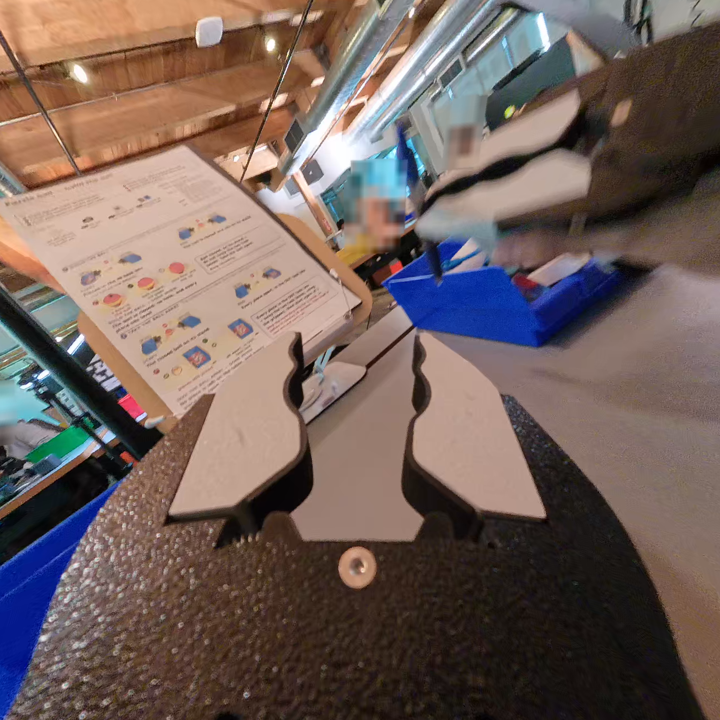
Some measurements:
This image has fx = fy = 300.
Could you check if pixel 607,393 is closer to the camera than 40 centimeters?

yep

Could you check if pixel 545,63 is closer to the camera than 1000 centimeters?

yep

Could you check if pixel 552,36 is closer to the camera than 900 centimeters?

yep

Could you check if pixel 12,81 is closer to the camera than 200 centimeters?

nope

